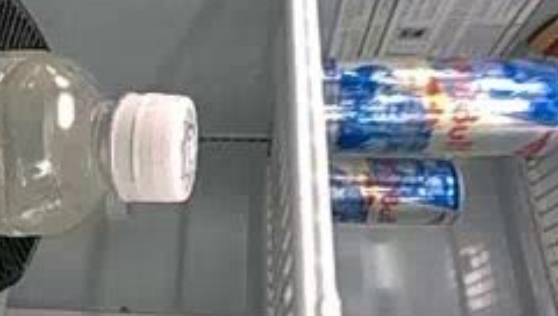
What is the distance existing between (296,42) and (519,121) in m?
0.121

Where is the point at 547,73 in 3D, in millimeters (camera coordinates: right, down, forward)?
(135, -44, 276)

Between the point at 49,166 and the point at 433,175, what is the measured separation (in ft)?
1.085

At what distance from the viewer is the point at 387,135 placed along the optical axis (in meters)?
0.271

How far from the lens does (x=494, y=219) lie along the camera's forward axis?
0.595m

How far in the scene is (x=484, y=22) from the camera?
405 millimetres

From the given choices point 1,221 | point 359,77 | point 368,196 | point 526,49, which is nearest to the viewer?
point 1,221

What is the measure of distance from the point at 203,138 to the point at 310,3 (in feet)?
1.108

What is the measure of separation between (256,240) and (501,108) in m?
0.350

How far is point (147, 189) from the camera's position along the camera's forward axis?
136 mm

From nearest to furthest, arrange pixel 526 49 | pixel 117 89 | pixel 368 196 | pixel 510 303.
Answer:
pixel 368 196, pixel 526 49, pixel 117 89, pixel 510 303

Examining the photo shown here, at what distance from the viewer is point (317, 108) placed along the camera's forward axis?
22.7 cm

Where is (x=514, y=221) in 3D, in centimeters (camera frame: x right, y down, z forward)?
(25.4, 6.9, 59.4)

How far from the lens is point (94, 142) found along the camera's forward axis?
13.4 cm

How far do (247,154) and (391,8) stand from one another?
0.871ft

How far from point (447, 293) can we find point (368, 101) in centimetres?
36.3

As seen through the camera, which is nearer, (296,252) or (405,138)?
(296,252)

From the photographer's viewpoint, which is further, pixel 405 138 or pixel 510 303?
pixel 510 303

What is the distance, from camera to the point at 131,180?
134mm

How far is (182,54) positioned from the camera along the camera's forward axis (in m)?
0.431

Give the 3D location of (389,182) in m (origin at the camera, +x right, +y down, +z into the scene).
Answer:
(0.082, 0.018, 0.402)

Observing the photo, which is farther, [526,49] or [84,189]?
[526,49]

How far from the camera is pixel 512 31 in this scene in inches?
16.34
